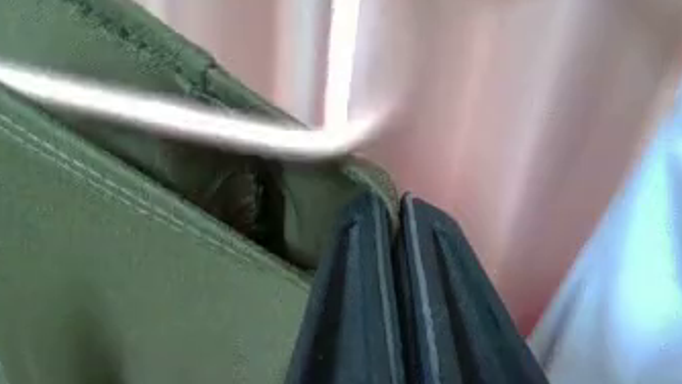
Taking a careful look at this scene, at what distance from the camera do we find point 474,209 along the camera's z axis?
639 millimetres

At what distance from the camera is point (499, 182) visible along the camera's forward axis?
60.3 centimetres

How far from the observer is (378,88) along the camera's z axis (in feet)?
1.895

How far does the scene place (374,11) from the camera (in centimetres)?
52.9

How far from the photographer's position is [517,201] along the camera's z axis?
60.3 centimetres

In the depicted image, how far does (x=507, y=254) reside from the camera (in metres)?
0.641

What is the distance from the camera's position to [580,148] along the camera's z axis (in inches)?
21.95

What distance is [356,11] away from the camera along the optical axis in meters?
0.528
